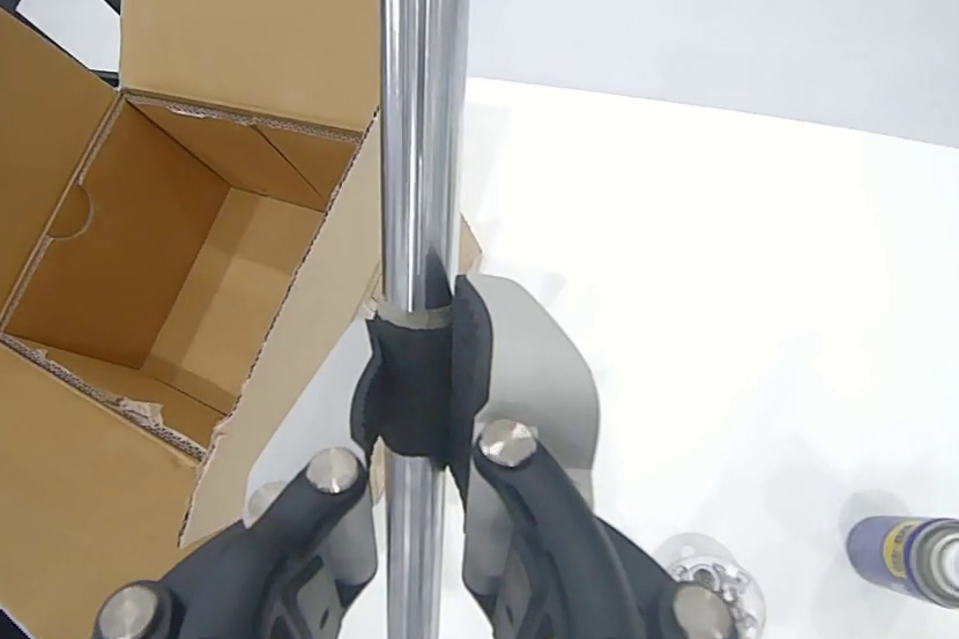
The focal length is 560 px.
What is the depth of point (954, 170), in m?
0.379
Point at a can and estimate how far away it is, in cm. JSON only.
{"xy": [927, 562], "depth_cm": 25.3}
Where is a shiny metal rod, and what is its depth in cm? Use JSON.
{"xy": [421, 30], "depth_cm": 9.7}
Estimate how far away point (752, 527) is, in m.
0.366
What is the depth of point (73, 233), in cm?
47.6
